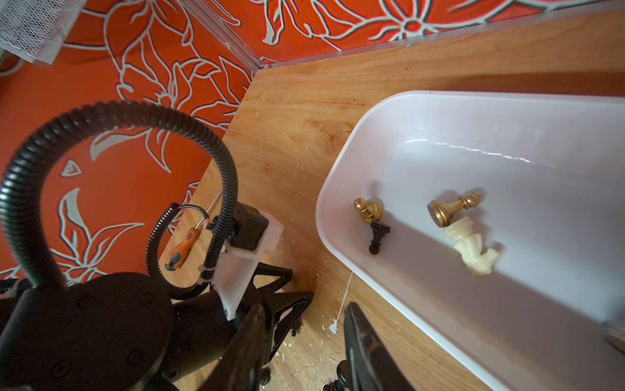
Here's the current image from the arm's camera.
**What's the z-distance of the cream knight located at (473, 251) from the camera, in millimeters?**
about 178 mm

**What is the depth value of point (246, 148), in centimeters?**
about 54.1 cm

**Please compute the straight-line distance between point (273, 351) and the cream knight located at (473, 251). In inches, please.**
about 8.4 in

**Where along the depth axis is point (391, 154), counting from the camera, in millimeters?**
about 267 mm

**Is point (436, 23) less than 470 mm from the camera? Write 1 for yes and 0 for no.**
1

